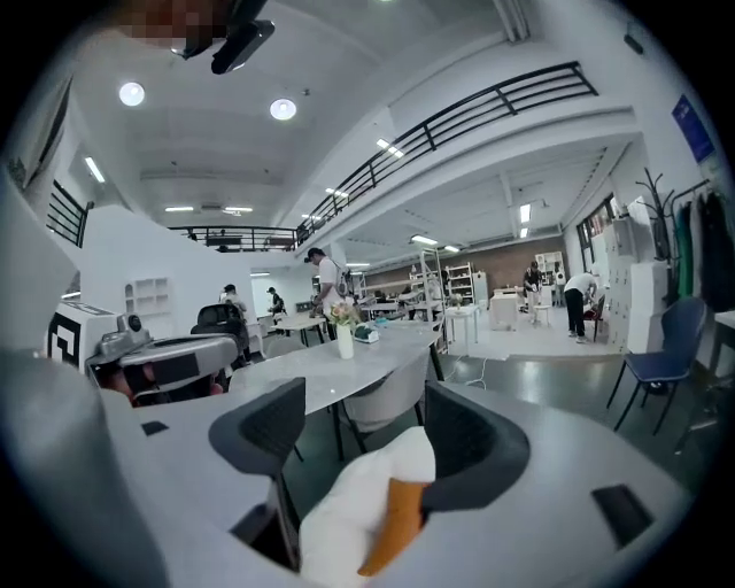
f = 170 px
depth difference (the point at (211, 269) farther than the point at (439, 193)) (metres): 0.7
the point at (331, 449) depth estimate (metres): 1.1
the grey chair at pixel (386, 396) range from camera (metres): 0.6
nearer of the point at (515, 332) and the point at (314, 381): point at (314, 381)
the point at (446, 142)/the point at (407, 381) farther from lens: point at (446, 142)
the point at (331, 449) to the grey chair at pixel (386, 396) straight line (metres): 1.0
